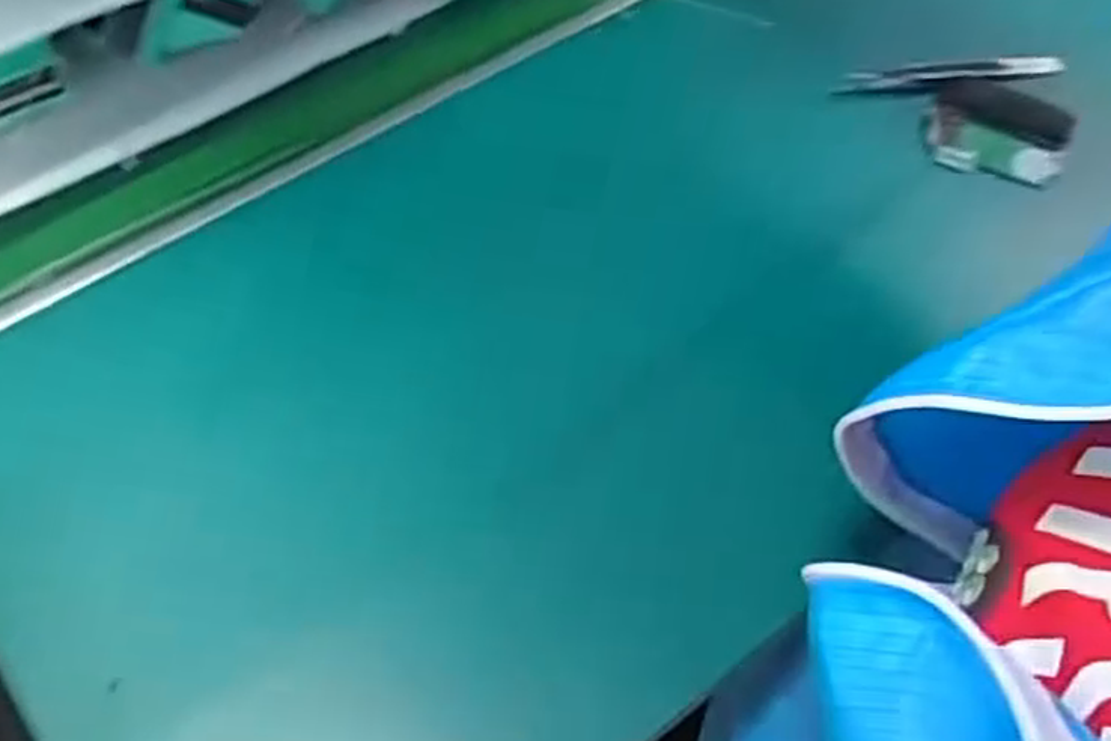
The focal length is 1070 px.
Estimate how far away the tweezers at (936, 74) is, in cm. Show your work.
Opposite edges: (835, 87), (1063, 59)
Actual size across the view ≈ 12.0 cm
Size in pixels = √((1063 − 835)² + (87 − 59)²) = 230 px
Depth = focal length × actual size / size in pixels = 1070 × 12.0 / 230 = 55.8 cm
